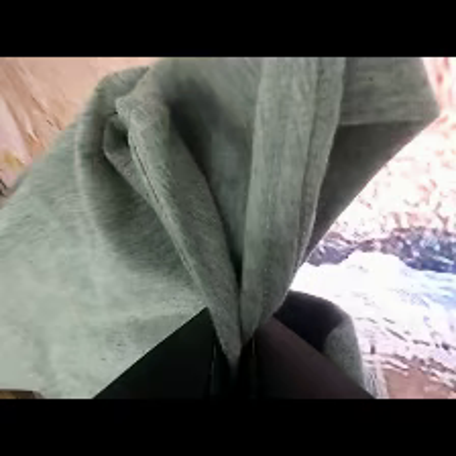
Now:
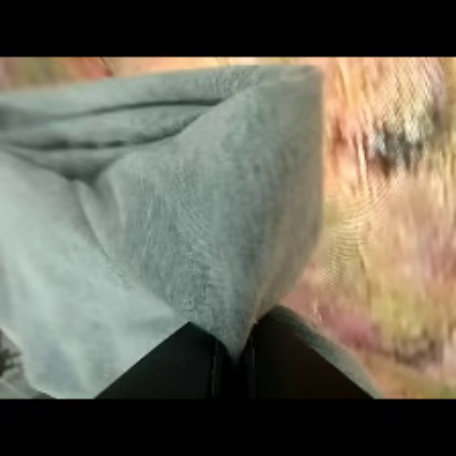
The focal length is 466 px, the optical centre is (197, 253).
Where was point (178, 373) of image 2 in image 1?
on the gripper
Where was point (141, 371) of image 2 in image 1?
on the gripper
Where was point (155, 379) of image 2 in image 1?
on the gripper
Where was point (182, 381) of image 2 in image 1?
on the gripper
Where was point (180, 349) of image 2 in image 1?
on the gripper
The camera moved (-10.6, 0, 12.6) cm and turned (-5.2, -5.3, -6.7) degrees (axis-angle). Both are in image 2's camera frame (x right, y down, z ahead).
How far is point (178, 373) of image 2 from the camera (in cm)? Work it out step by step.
In image 1: it moves with the camera, so can't triangulate
Depth: about 10.7 cm
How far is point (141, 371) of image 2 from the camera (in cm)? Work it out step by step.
In image 1: it moves with the camera, so can't triangulate
Depth: about 10.9 cm
